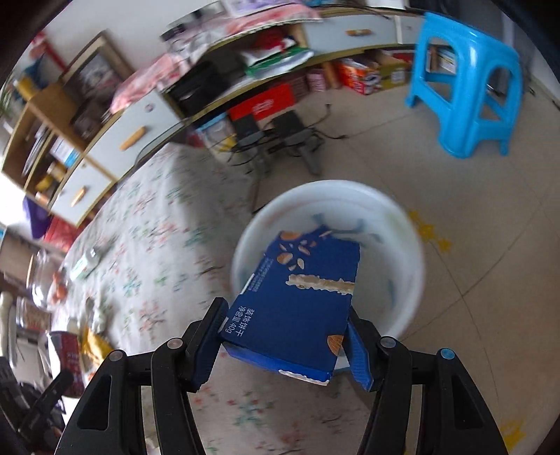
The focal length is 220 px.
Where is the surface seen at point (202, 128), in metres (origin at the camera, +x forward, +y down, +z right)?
(0.713, -0.459, -0.309)

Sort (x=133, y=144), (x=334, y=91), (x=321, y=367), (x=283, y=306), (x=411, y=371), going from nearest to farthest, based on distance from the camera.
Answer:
(x=411, y=371) < (x=321, y=367) < (x=283, y=306) < (x=133, y=144) < (x=334, y=91)

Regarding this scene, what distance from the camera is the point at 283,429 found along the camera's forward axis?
136 mm

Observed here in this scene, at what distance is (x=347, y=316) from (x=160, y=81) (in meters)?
0.811

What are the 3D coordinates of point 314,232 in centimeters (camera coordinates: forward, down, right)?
(30.2, -1.9, 4.7)

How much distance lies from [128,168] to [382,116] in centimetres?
101.4

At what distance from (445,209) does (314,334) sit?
0.587 m

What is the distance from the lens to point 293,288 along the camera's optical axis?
11.1 cm

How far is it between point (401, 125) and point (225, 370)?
33.76 inches

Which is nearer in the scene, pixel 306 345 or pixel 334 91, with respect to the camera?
pixel 306 345

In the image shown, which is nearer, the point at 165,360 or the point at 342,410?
the point at 165,360

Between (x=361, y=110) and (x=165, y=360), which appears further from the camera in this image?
(x=361, y=110)

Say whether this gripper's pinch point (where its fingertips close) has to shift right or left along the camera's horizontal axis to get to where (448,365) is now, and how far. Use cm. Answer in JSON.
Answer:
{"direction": "right", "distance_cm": 6.1}

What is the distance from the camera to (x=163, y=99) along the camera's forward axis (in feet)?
1.733

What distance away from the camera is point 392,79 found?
0.658m

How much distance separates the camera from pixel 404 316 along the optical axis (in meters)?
0.152

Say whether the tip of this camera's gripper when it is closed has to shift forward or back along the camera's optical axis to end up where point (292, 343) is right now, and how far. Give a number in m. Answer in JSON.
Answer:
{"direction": "back", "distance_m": 0.042}

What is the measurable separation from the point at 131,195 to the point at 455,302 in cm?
74.5

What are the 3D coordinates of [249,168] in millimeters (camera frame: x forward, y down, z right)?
(711, -270, -112)

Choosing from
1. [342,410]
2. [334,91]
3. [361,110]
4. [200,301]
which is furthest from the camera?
[334,91]

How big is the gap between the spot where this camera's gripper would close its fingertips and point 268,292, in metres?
0.025

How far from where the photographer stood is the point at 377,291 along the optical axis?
0.978 ft

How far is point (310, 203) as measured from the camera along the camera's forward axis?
0.251m

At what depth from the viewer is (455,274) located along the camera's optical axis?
1.299 ft

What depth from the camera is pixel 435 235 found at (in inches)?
17.64

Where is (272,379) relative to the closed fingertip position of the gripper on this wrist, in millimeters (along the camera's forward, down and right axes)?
(41, 85, -10)

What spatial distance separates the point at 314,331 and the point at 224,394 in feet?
0.443
